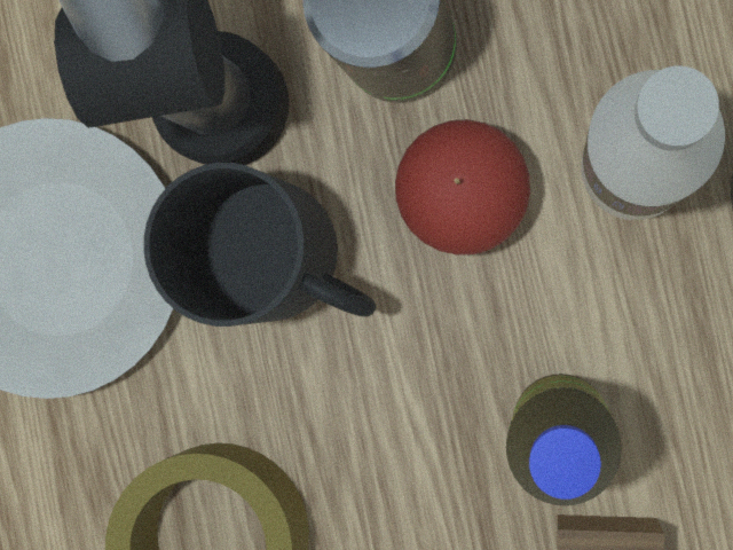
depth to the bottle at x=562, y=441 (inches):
20.7
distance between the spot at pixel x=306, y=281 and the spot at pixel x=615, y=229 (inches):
7.2
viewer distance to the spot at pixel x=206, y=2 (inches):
22.9
